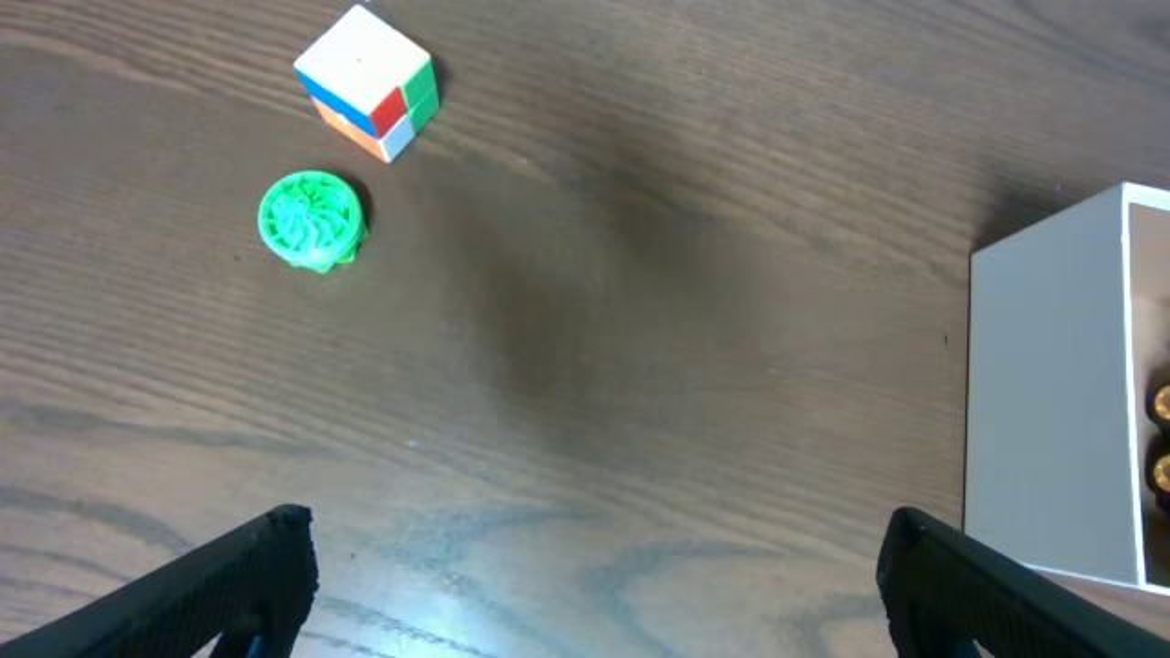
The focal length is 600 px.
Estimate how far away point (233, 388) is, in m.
0.31
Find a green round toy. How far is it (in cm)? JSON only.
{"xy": [311, 222], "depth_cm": 31.0}
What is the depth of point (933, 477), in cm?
34.5
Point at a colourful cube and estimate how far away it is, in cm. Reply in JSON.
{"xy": [362, 66], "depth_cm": 30.7}
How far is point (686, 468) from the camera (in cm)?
33.0
